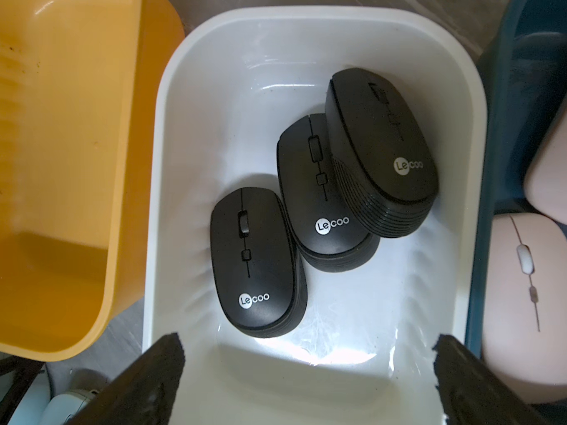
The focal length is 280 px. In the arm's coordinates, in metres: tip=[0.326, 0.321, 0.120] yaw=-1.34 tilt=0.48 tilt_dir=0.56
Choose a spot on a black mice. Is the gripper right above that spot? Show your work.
Black mice: at (336, 243)
Where the gripper would land: (321, 271)
Offset right in the image: about 0.010 m
Offset up in the image: about 0.019 m
Image right, in the arm's axes = (cos(yaw), sin(yaw)) = (cos(-1.34), sin(-1.34)) = (0.229, -0.973)
Image up, in the arm's axes = (-sin(yaw), cos(yaw)) = (0.973, 0.229)
Move = offset right * image right + offset up * image up = 0.010 * (0.229, -0.973) + 0.019 * (0.973, 0.229) = (0.021, -0.005) m
Target = tip + move = (0.326, 0.321) + (0.021, -0.005) = (0.347, 0.316) m
Length of the move = sqrt(0.021^2 + (-0.005)^2) = 0.022 m
Lined up (within 0.02 m)? 0.022 >= 0.02, so no
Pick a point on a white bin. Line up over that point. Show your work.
White bin: at (341, 378)
Where the gripper would land: (321, 271)
Offset right in the image: about 0.013 m
Offset up in the image: about -0.079 m
Image right, in the arm's axes = (cos(yaw), sin(yaw)) = (cos(-1.34), sin(-1.34)) = (0.229, -0.973)
Image up, in the arm's axes = (-sin(yaw), cos(yaw)) = (0.973, 0.229)
Move = offset right * image right + offset up * image up = 0.013 * (0.229, -0.973) + (-0.079) * (0.973, 0.229) = (-0.074, -0.031) m
Target = tip + move = (0.326, 0.321) + (-0.074, -0.031) = (0.252, 0.290) m
Length of the move = sqrt((-0.074)^2 + (-0.031)^2) = 0.080 m
Lined up already (within 0.02 m)? 0.080 >= 0.02, so no
